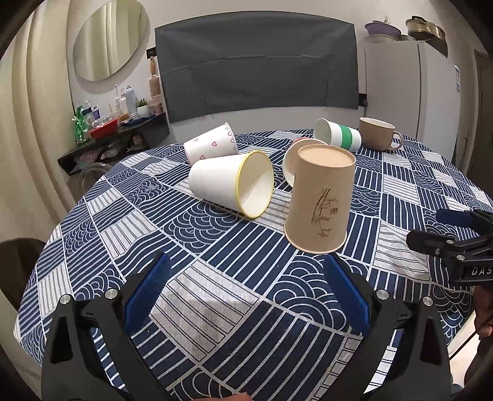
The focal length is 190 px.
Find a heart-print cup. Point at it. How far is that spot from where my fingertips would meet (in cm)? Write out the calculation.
Where the fingertips would meet: at (245, 250), depth ~ 13.1 cm
Heart-print cup: at (218, 142), depth ~ 32.5 cm
Forward = object depth - fingertip depth = 32.5 - 13.1 = 19.4 cm
Right of the fingertips ~ -4.9 cm
Down from the fingertips ~ -13.9 cm
Distance = sqrt(forward**2 + right**2 + down**2) = sqrt(19.4**2 + (-4.9)**2 + (-13.9)**2) = 24.4 cm
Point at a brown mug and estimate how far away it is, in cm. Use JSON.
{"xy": [377, 134], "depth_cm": 34.8}
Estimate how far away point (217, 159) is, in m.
0.222
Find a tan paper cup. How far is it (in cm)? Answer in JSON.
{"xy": [315, 226], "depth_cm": 15.7}
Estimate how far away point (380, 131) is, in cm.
33.9
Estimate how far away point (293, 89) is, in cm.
90.5
